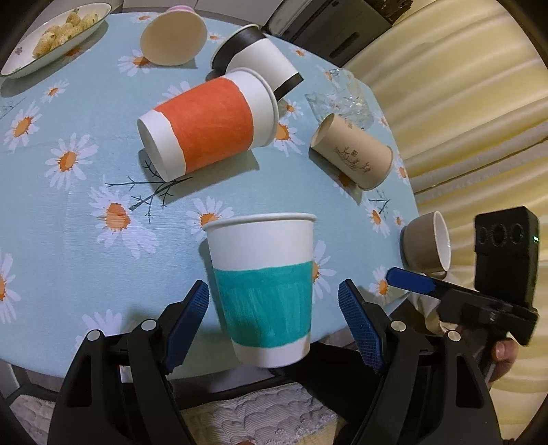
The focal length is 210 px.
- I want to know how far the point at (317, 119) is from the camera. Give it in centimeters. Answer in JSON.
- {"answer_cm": 26.6}
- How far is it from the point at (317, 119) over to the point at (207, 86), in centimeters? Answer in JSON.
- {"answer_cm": 19.0}
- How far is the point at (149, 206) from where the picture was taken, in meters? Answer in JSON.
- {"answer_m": 0.140}
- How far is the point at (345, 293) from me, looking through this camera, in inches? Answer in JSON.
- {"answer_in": 4.2}
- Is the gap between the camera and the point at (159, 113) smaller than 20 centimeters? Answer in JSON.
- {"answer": true}
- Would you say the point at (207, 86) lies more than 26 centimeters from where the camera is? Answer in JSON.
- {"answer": false}
